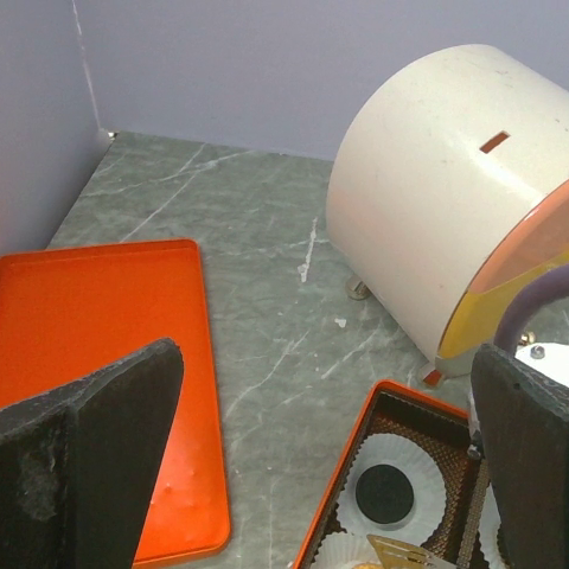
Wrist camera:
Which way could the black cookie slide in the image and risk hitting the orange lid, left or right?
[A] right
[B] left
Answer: [B] left
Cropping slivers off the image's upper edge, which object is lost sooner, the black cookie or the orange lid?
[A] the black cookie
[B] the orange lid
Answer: [B] the orange lid
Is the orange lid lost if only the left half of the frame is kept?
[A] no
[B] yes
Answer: [A] no
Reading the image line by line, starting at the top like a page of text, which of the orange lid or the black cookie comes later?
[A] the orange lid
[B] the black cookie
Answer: [B] the black cookie
